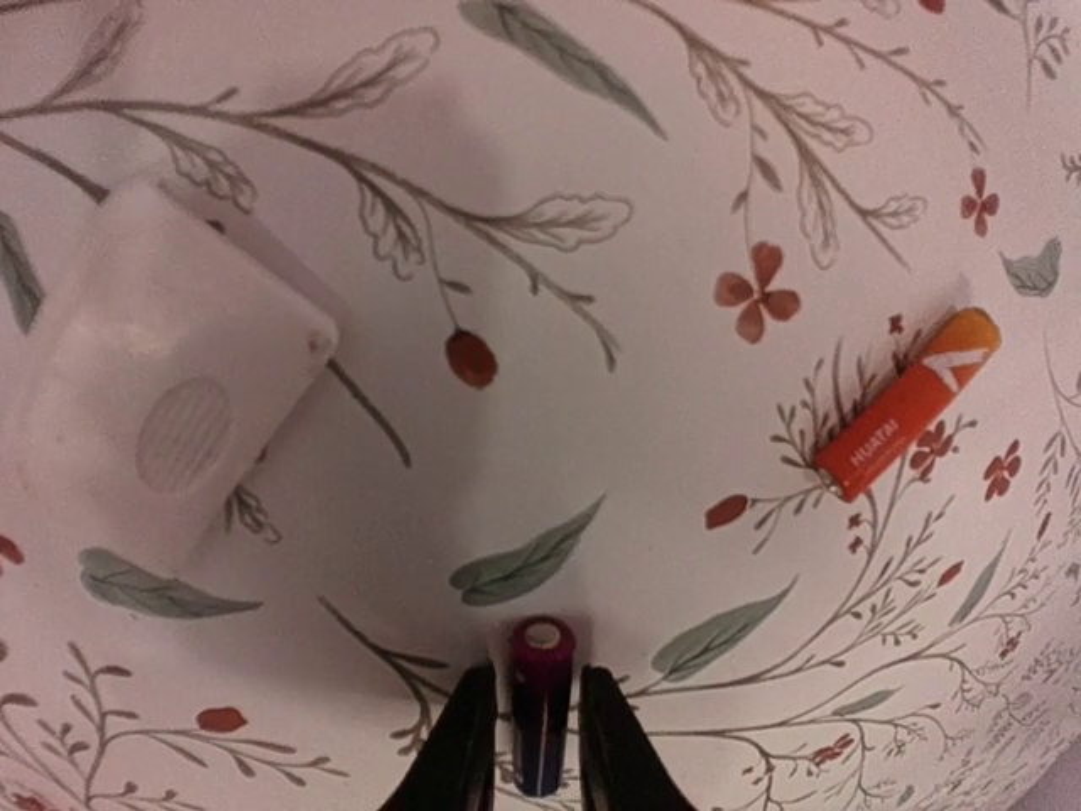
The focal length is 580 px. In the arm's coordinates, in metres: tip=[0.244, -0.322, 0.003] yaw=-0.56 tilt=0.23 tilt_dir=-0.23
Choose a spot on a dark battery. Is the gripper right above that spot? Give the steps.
Dark battery: at (543, 702)
Spot straight below the gripper: (537, 694)
Offset right in the picture ≈ 0.000 m
Offset up in the picture ≈ 0.004 m
Picture right, in the arm's axes = (cos(yaw), sin(yaw)) = (cos(-0.56), sin(-0.56)) = (0.847, -0.531)
Picture up, in the arm's axes = (-sin(yaw), cos(yaw)) = (0.531, 0.847)
Move = offset right * picture right + offset up * picture up = 0.000 * (0.847, -0.531) + 0.004 * (0.531, 0.847) = (0.002, 0.003) m
New position = tip + move = (0.244, -0.322) + (0.002, 0.003) = (0.246, -0.319) m
Distance to move = sqrt(0.002^2 + 0.003^2) = 0.004 m
Lined up (within 0.02 m)? 0.004 < 0.02, so yes
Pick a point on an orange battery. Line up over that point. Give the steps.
Orange battery: at (907, 406)
Spot straight below the gripper: (537, 694)
Offset right in the picture ≈ 0.062 m
Offset up in the picture ≈ 0.051 m
Picture right, in the arm's axes = (cos(yaw), sin(yaw)) = (cos(-0.56), sin(-0.56)) = (0.847, -0.531)
Picture up, in the arm's axes = (-sin(yaw), cos(yaw)) = (0.531, 0.847)
Move = offset right * picture right + offset up * picture up = 0.062 * (0.847, -0.531) + 0.051 * (0.531, 0.847) = (0.080, 0.010) m
New position = tip + move = (0.244, -0.322) + (0.080, 0.010) = (0.324, -0.312) m
Distance to move = sqrt(0.080^2 + 0.010^2) = 0.081 m
Already lined up (within 0.02 m)? 0.081 >= 0.02, so no
